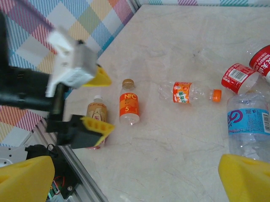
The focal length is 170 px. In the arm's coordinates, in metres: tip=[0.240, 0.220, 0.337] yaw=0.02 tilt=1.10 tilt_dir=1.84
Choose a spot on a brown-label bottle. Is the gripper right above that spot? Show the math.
Brown-label bottle: pixel (97, 111)
Going straight down, the gripper lands at: (205, 196)
Error right in the image ≈ -0.262 m
Error up in the image ≈ 0.240 m
Image right, in the arm's axes = (cos(yaw), sin(yaw)) = (cos(0.02), sin(0.02)) = (1.000, 0.020)
Image up, in the arm's axes = (-sin(yaw), cos(yaw)) = (-0.020, 1.000)
Move = error right · image right + error up · image up = -0.262 · (1.000, 0.020) + 0.240 · (-0.020, 1.000) = (-0.267, 0.235) m
Goal = tip + move = (0.240, 0.220) + (-0.267, 0.235) = (-0.027, 0.455) m
Length of the move = √((-0.267)² + 0.235²) = 0.356 m
Lined up (within 0.02 m)? 0.356 ≥ 0.02, so no
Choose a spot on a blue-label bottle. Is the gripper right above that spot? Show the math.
Blue-label bottle: pixel (249, 126)
Going straight down, the gripper lands at: (205, 196)
Error right in the image ≈ 0.106 m
Error up in the image ≈ 0.103 m
Image right, in the arm's axes = (cos(yaw), sin(yaw)) = (cos(0.02), sin(0.02)) = (1.000, 0.020)
Image up, in the arm's axes = (-sin(yaw), cos(yaw)) = (-0.020, 1.000)
Move = error right · image right + error up · image up = 0.106 · (1.000, 0.020) + 0.103 · (-0.020, 1.000) = (0.104, 0.105) m
Goal = tip + move = (0.240, 0.220) + (0.104, 0.105) = (0.344, 0.325) m
Length of the move = √(0.104² + 0.105²) = 0.148 m
Lined up (within 0.02 m)? 0.148 ≥ 0.02, so no
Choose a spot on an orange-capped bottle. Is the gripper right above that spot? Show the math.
Orange-capped bottle: pixel (187, 92)
Going straight down, the gripper lands at: (205, 196)
Error right in the image ≈ 0.015 m, after correcting for the viewing angle (in raw pixels, the point is left of the landing spot)
Error up in the image ≈ 0.222 m
Image right, in the arm's axes = (cos(yaw), sin(yaw)) = (cos(0.02), sin(0.02)) = (1.000, 0.020)
Image up, in the arm's axes = (-sin(yaw), cos(yaw)) = (-0.020, 1.000)
Move = error right · image right + error up · image up = 0.015 · (1.000, 0.020) + 0.222 · (-0.020, 1.000) = (0.011, 0.222) m
Goal = tip + move = (0.240, 0.220) + (0.011, 0.222) = (0.251, 0.442) m
Length of the move = √(0.011² + 0.222²) = 0.222 m
Lined up (within 0.02 m)? 0.222 ≥ 0.02, so no
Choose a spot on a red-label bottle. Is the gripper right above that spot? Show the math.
Red-label bottle: pixel (238, 75)
Going straight down, the gripper lands at: (205, 196)
Error right in the image ≈ 0.126 m
Error up in the image ≈ 0.223 m
Image right, in the arm's axes = (cos(yaw), sin(yaw)) = (cos(0.02), sin(0.02)) = (1.000, 0.020)
Image up, in the arm's axes = (-sin(yaw), cos(yaw)) = (-0.020, 1.000)
Move = error right · image right + error up · image up = 0.126 · (1.000, 0.020) + 0.223 · (-0.020, 1.000) = (0.122, 0.226) m
Goal = tip + move = (0.240, 0.220) + (0.122, 0.226) = (0.362, 0.446) m
Length of the move = √(0.122² + 0.226²) = 0.257 m
Lined up (within 0.02 m)? 0.257 ≥ 0.02, so no
